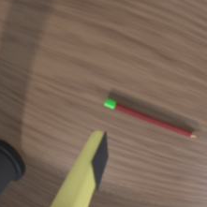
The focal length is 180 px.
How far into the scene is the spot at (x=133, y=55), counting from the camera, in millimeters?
Maybe 203 millimeters.
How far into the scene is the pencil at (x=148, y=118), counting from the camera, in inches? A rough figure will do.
9 inches from the camera.
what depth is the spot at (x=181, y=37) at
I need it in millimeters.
Maybe 182 millimeters.
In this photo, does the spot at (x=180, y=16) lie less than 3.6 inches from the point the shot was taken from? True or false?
false
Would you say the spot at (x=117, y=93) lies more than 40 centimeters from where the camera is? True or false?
false
